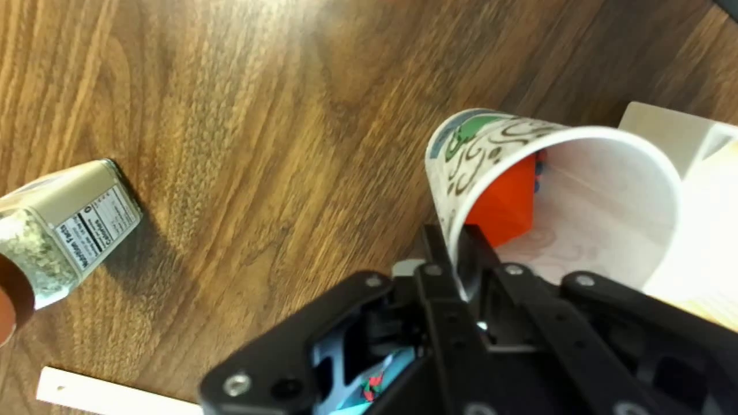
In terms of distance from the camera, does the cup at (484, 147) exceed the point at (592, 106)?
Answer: no
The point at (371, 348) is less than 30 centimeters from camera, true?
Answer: yes
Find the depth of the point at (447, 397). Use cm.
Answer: 7.2
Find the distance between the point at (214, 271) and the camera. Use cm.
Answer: 27.7
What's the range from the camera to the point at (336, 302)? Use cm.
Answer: 11.0
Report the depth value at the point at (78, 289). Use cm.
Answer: 27.4
